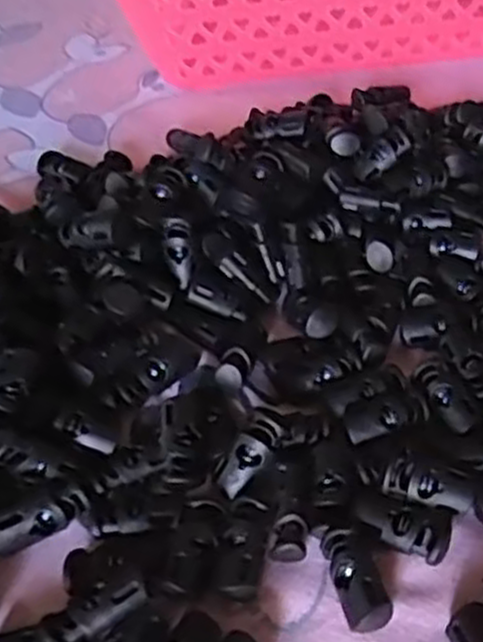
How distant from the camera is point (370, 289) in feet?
0.925

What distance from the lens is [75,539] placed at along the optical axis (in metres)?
0.244

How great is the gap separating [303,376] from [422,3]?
19.0 cm

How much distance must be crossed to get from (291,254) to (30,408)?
0.337ft

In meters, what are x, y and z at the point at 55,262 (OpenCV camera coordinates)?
(-0.065, -0.022, 0.292)

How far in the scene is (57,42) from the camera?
432mm

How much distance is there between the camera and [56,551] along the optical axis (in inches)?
9.53

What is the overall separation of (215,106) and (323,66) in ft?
0.187

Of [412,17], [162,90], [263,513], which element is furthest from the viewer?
[162,90]

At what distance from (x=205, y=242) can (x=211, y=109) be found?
11.9 cm

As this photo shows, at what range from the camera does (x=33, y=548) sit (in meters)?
0.244

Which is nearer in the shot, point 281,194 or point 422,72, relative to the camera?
point 281,194

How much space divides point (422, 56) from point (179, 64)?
118 mm

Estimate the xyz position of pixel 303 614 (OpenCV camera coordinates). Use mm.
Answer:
(18, 80, 219)

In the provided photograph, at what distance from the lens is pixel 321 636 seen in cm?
21.4

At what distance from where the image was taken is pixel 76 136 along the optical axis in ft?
1.230

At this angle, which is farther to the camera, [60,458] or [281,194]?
[281,194]

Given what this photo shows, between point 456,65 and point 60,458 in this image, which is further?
point 456,65

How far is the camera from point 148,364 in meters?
0.270

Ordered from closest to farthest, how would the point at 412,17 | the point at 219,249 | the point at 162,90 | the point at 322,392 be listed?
1. the point at 322,392
2. the point at 219,249
3. the point at 412,17
4. the point at 162,90

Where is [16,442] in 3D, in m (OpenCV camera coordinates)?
(-0.064, 0.035, 0.242)

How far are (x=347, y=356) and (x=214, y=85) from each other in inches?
7.22

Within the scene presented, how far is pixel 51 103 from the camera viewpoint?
0.394 metres
